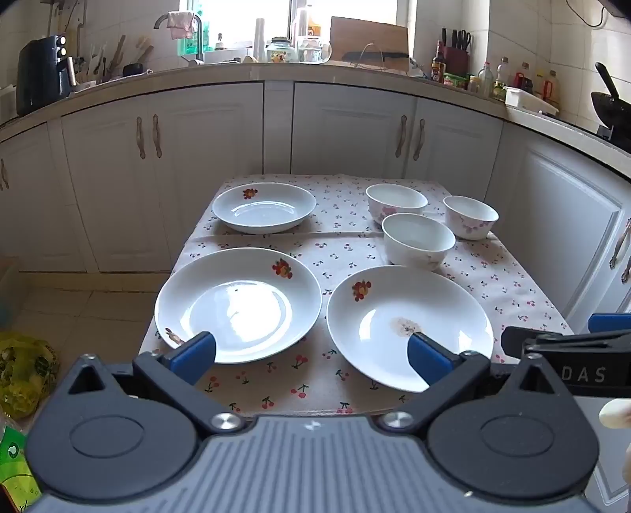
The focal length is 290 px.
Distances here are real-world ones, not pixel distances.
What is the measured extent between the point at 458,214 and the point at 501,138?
706 millimetres

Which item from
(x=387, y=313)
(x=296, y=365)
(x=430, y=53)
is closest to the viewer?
(x=296, y=365)

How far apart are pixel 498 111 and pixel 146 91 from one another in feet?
3.660

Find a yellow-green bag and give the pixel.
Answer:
(23, 371)

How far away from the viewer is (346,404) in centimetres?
23.5

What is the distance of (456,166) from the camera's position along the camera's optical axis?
90.9 cm

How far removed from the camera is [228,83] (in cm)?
70.2

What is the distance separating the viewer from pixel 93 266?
39.62 inches

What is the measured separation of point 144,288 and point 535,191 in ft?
4.959

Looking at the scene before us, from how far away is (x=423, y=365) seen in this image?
0.116 metres

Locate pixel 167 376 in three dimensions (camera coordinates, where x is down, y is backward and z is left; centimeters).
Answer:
(3.3, -7.6, 4.3)

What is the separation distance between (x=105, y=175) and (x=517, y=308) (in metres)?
1.168

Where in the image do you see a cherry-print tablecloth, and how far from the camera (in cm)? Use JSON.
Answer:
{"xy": [315, 379], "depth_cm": 25.7}

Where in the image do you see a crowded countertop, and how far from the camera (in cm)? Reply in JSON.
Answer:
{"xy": [355, 71], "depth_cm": 67.6}

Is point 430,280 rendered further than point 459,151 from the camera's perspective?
No

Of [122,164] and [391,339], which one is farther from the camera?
[122,164]

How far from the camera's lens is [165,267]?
41.40 inches

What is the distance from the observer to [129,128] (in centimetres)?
72.5

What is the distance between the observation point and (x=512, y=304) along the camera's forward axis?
34.3 cm

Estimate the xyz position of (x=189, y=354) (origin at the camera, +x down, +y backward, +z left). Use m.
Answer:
(0.036, -0.108, 0.050)
